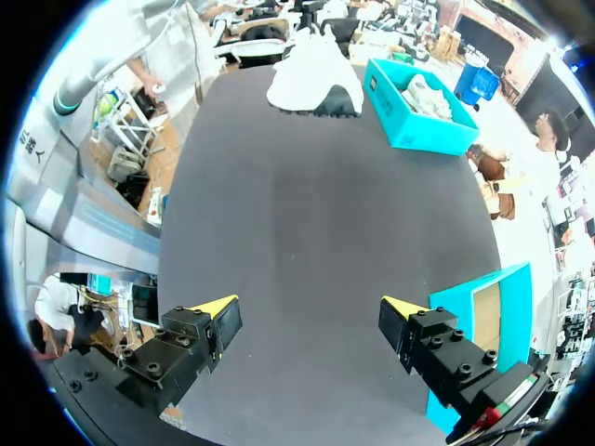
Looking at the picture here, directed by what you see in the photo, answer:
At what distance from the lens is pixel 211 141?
0.501m

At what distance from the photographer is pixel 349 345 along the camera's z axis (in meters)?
0.340

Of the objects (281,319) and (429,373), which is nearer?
(429,373)

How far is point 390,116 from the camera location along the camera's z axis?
18.16 inches

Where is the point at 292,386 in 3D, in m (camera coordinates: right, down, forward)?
(-0.038, 0.326, 0.308)

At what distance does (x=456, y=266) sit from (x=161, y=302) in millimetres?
739

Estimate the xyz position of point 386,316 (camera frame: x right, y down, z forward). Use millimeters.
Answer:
(44, 51, 101)

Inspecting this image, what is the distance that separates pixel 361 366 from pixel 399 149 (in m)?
0.570

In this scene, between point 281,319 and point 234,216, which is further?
point 234,216

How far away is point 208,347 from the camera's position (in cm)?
6.6

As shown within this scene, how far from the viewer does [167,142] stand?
58.06 inches

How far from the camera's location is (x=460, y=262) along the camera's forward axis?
394mm

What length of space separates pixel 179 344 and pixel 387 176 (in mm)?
514

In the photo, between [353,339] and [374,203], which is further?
[374,203]

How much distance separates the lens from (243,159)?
47.6cm

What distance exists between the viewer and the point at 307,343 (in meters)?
0.341

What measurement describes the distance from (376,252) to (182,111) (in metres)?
1.070
